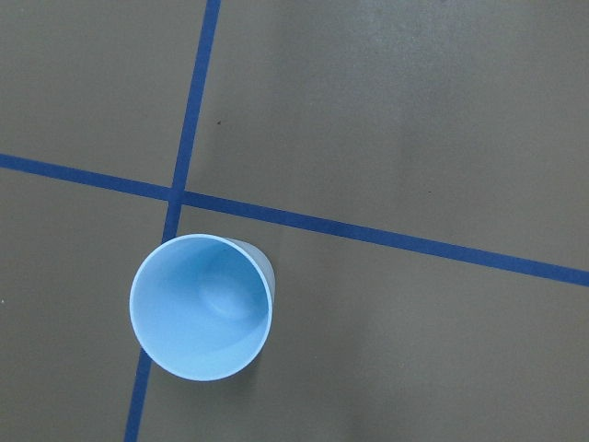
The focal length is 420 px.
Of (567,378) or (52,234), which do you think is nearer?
(567,378)

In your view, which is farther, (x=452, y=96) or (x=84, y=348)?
(x=84, y=348)

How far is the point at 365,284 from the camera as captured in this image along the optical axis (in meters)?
0.300

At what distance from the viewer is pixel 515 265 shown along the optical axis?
11.43 inches

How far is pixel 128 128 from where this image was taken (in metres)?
0.310

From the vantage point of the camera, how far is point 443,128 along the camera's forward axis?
29.1 centimetres

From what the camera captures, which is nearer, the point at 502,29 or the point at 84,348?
the point at 502,29

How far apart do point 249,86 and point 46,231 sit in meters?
0.187

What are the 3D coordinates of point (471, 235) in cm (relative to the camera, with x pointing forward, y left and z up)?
(29.2, -12.2, -1.1)

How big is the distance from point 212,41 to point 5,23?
0.520 feet

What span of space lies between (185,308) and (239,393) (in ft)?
0.268

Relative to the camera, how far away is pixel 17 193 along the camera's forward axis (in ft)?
1.048

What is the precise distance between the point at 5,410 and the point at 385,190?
335 millimetres

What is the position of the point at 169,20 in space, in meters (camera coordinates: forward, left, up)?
(0.304, 0.089, 0.142)

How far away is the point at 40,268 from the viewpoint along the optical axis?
1.050ft

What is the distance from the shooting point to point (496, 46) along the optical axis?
0.936ft

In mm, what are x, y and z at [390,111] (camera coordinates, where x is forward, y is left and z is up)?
(293, -66, 74)

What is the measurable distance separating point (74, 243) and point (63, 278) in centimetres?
2.8

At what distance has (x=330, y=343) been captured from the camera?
304 mm

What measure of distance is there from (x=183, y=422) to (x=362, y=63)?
0.290 metres

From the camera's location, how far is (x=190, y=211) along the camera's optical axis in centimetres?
30.9
